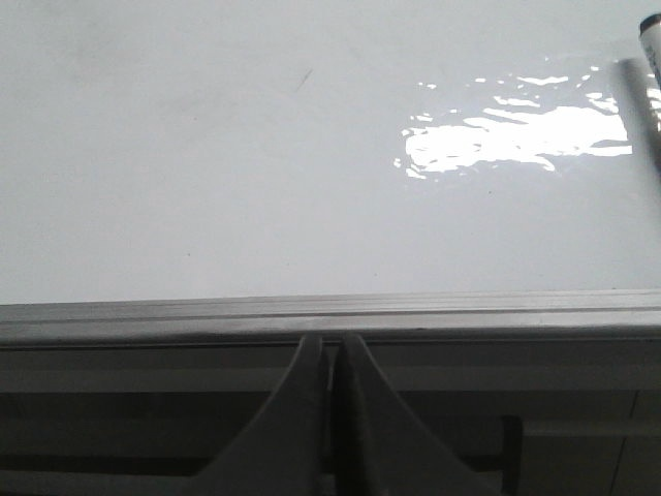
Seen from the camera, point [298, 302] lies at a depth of 25.7 cm.
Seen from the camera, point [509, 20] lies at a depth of 28.7 cm.
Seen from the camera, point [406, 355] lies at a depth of 25.1 cm.
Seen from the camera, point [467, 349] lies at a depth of 24.6 cm.
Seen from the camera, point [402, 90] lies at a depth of 28.4 cm.
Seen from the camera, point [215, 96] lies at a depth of 29.7 cm.
